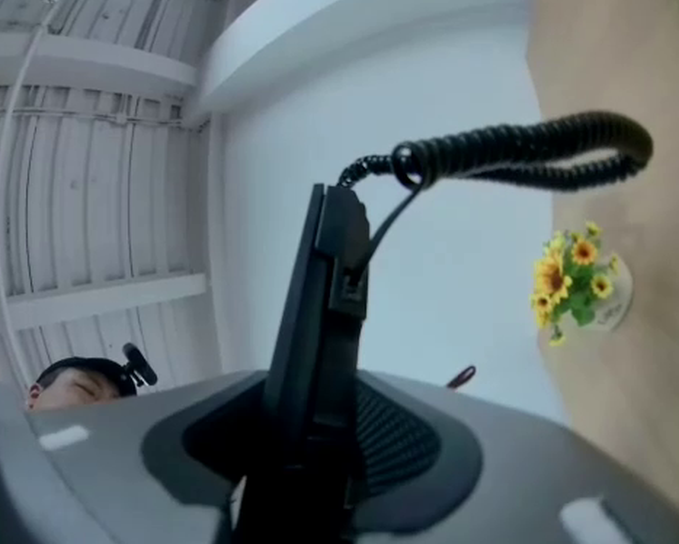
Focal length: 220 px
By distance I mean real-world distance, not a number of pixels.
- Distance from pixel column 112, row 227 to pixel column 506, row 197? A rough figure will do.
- 2149mm
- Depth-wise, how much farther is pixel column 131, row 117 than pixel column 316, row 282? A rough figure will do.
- 867mm
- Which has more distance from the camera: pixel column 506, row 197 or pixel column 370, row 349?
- pixel column 370, row 349
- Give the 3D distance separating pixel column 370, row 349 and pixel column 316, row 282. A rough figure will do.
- 925mm
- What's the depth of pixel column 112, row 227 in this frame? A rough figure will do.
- 1033mm
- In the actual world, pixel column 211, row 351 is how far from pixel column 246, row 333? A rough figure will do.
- 455mm
